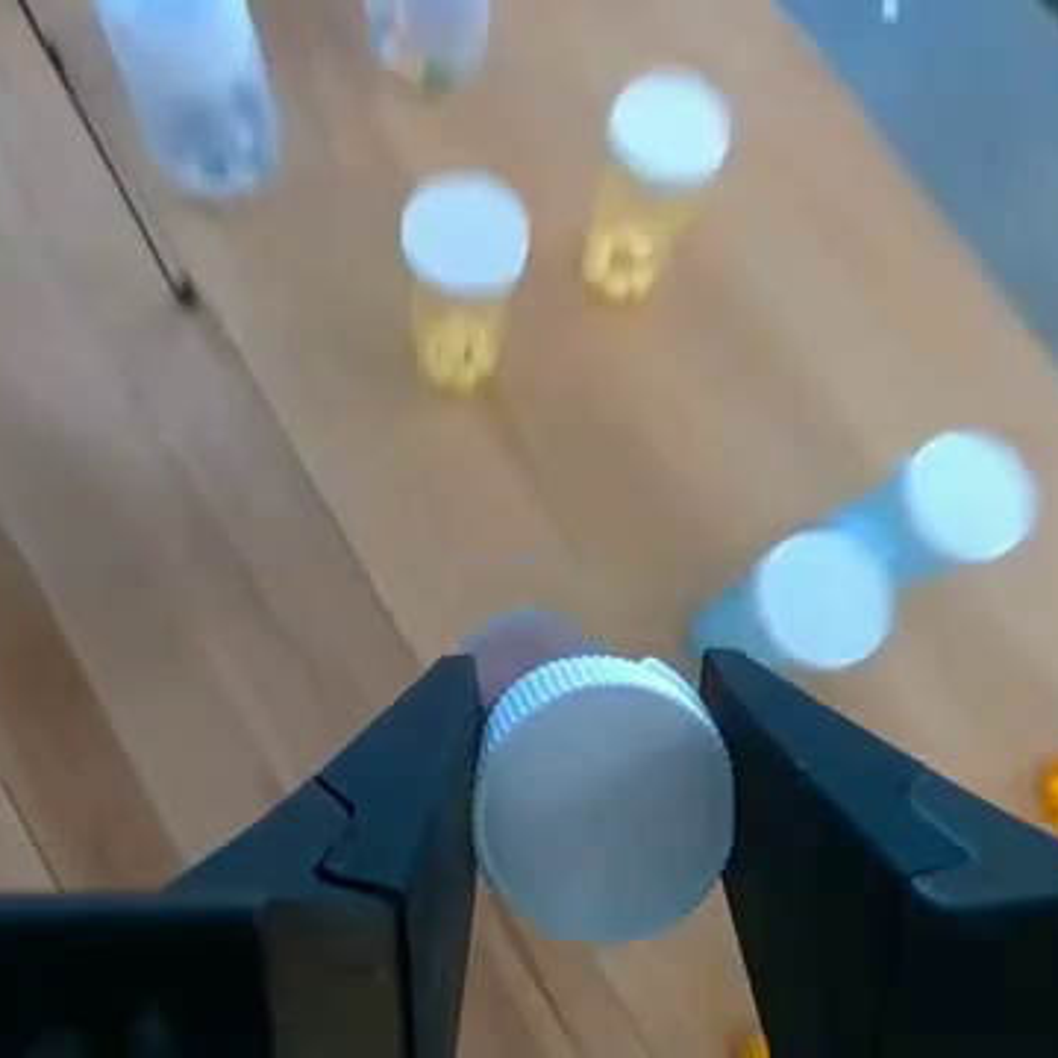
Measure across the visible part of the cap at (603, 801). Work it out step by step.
True span ~ 2.7 cm
Endpoints: (603, 656), (603, 941)
Span in pixels = 941 - 656 = 285 px
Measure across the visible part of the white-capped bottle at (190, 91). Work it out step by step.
True span ~ 3.3 cm
Endpoints: (137, 109), (263, 67)
Span in pixels = sqrt((263 - 137)**2 + (109 - 67)**2) = 133 px
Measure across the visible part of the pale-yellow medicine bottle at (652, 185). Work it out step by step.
True span ~ 2.3 cm
Endpoints: (603, 176), (701, 195)
Span in pixels = sqrt((701 - 603)**2 + (195 - 176)**2) = 100 px
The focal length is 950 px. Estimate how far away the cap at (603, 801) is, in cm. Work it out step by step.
Distance from the camera = focal length * true span / span in pixels = 950 * 2.7 / 285 = 9.0 cm
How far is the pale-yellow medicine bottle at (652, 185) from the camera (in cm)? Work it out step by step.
Distance from the camera = focal length * true span / span in pixels = 950 * 2.3 / 100 = 21.9 cm
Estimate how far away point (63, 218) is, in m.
0.411
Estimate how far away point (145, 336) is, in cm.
40.1
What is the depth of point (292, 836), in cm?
6.4
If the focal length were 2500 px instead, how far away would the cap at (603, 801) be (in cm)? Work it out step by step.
Distance from the camera = focal length * true span / span in pixels = 2500 * 2.7 / 285 = 23.7 cm
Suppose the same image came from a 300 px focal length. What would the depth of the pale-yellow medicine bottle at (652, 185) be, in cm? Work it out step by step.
Distance from the camera = focal length * true span / span in pixels = 300 * 2.3 / 100 = 6.9 cm
